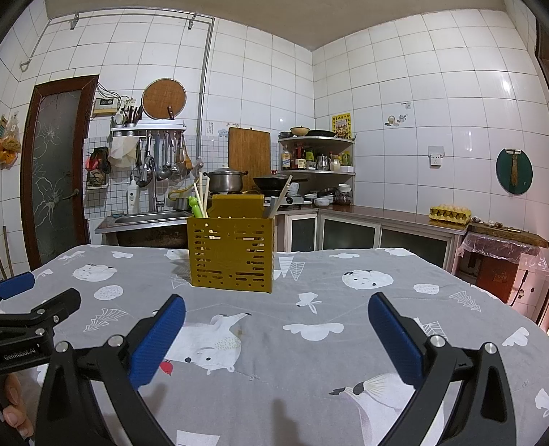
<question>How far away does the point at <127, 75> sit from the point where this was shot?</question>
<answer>118 centimetres</answer>
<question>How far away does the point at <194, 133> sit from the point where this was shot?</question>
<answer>163 centimetres</answer>
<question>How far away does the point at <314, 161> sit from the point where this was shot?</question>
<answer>213 centimetres</answer>
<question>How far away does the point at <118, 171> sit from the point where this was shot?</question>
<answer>132 centimetres</answer>
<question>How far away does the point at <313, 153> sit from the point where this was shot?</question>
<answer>217 centimetres</answer>
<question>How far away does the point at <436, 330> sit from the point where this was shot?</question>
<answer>22 centimetres</answer>
